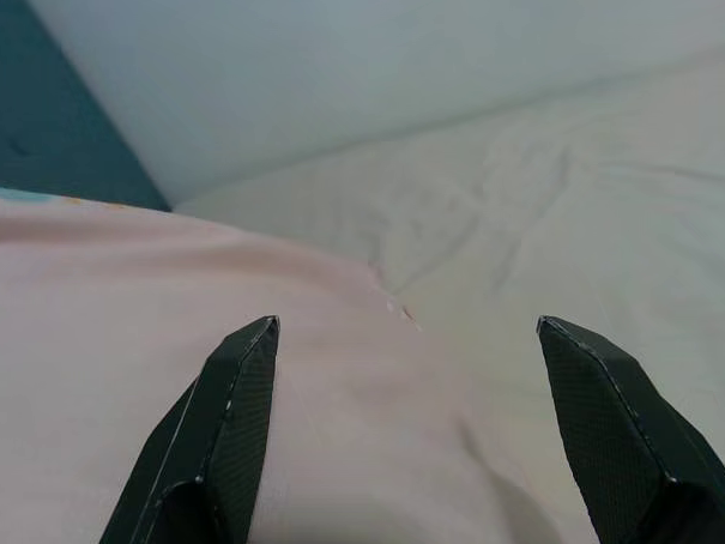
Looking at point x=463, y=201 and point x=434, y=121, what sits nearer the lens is point x=463, y=201.
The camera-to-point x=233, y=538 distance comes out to 7.7 centimeters.
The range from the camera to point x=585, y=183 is 63.3 centimeters.
